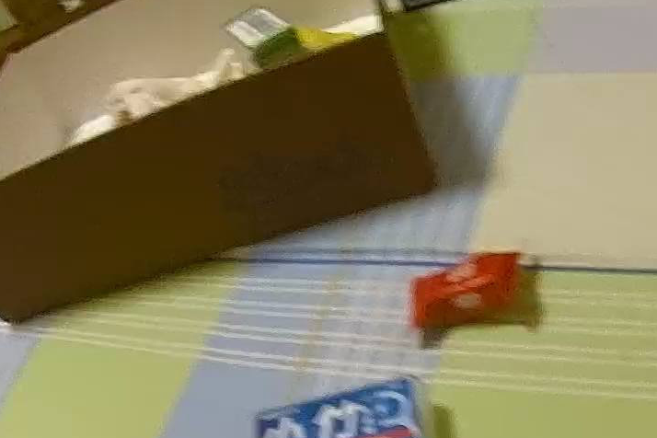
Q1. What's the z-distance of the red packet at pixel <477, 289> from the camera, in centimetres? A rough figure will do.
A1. 33

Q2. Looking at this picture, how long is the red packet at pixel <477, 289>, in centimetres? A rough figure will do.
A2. 6

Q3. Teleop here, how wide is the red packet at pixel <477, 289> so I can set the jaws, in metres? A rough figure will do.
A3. 0.03

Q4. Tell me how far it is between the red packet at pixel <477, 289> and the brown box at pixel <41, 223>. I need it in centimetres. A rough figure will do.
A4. 27

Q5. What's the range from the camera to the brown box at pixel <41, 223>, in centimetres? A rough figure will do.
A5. 41

